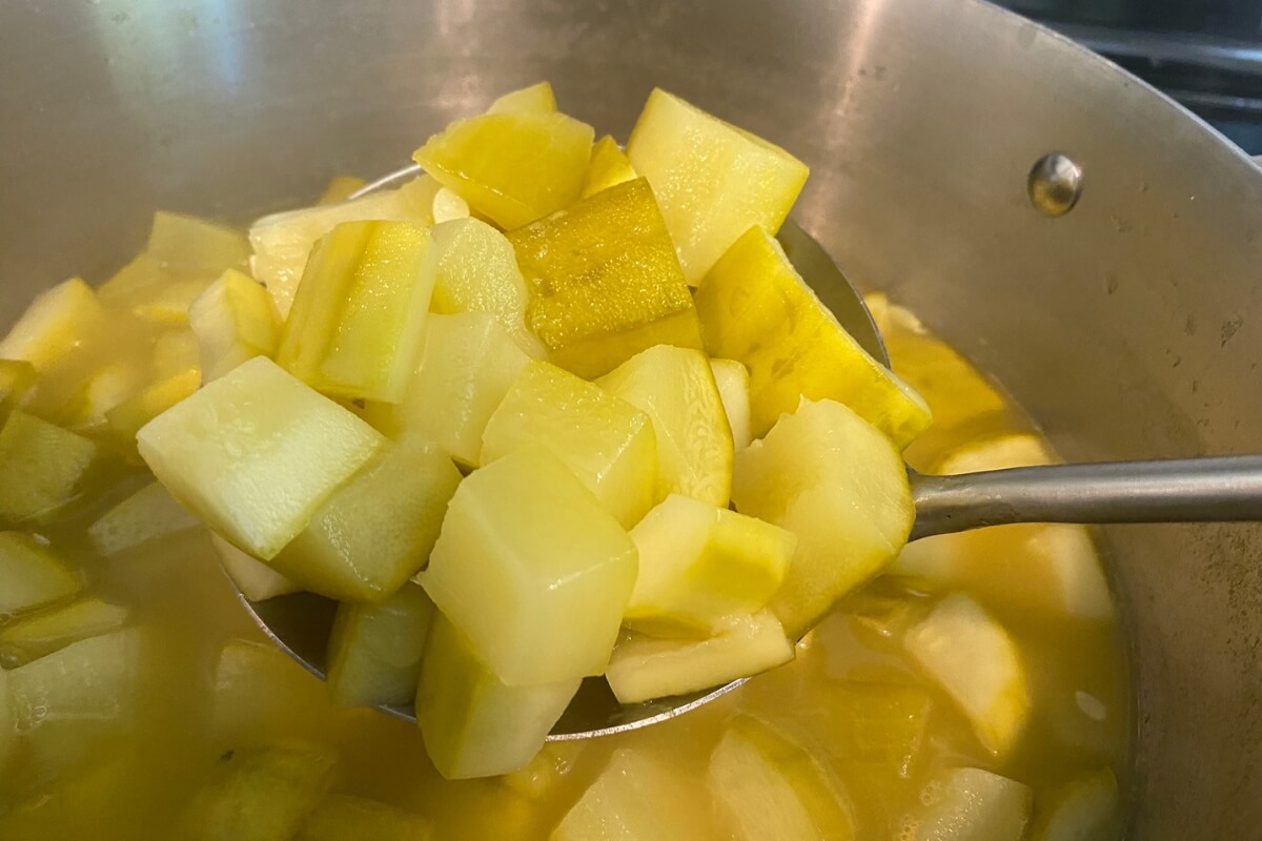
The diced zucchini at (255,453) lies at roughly 158 mm from the camera.
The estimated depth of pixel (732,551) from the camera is 159 mm.
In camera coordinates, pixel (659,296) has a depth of 188 mm.
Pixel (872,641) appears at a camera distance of 215 mm.
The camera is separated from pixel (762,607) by 173 mm.
